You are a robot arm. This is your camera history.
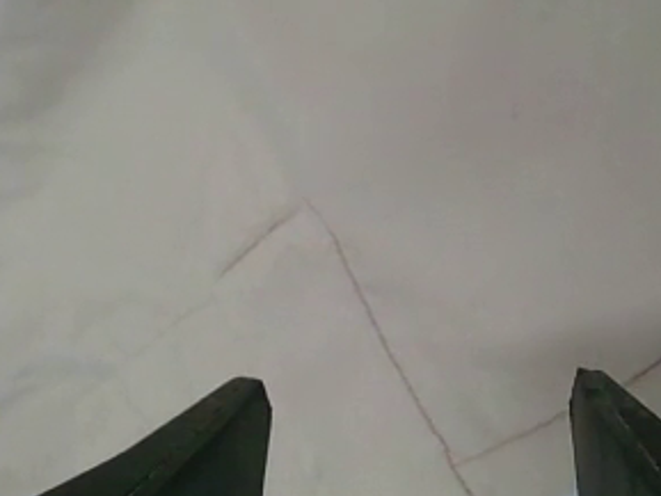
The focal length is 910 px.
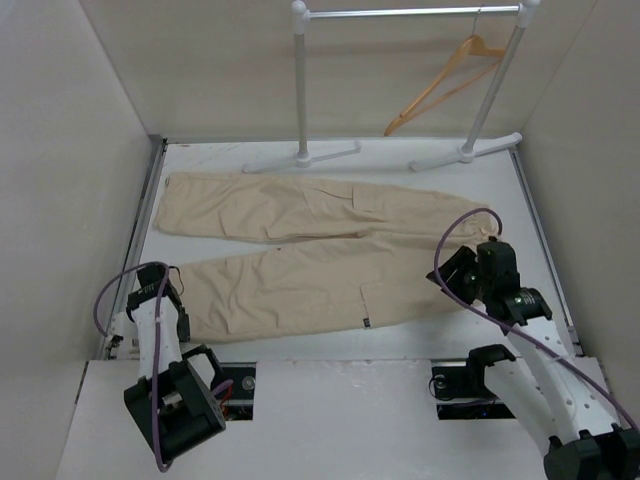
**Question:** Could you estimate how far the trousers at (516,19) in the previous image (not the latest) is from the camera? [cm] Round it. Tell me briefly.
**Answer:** About 22 cm.

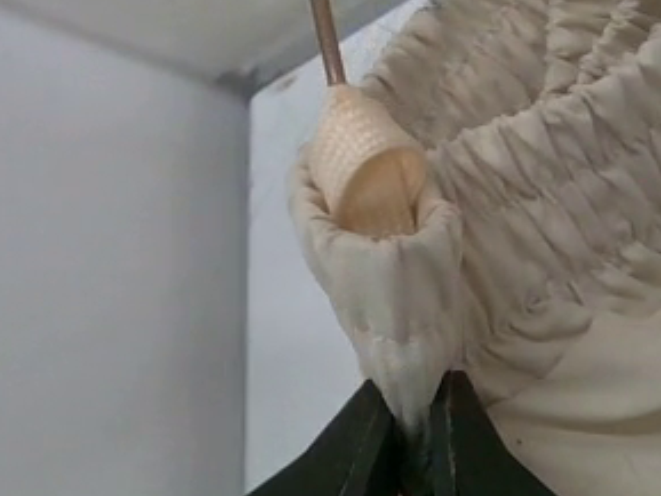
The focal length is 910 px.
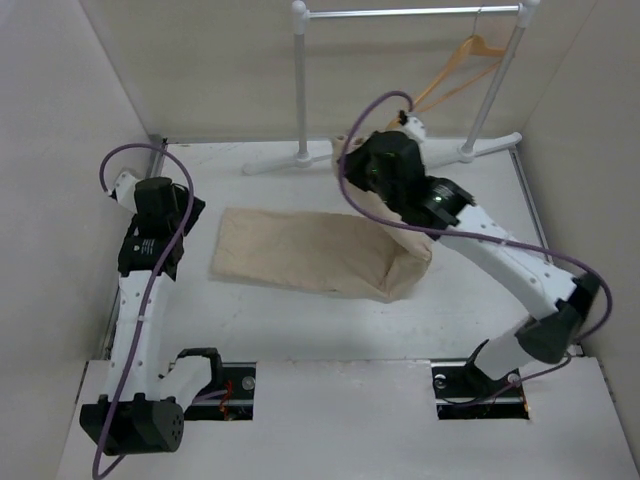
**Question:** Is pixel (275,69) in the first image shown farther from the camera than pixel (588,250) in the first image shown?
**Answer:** Yes

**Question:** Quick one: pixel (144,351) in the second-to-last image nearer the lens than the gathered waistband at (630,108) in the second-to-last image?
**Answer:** No

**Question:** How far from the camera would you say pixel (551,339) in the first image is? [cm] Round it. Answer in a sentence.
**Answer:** Its depth is about 24 cm.

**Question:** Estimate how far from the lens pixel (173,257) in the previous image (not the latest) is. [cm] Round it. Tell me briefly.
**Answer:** Roughly 84 cm.

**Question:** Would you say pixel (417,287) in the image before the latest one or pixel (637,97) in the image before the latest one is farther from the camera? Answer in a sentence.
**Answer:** That's pixel (637,97) in the image before the latest one.

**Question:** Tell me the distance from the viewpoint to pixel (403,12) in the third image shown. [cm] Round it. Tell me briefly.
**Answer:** Around 73 cm.

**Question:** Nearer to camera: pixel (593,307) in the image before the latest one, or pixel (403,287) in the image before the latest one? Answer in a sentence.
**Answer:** Pixel (403,287) in the image before the latest one is closer.

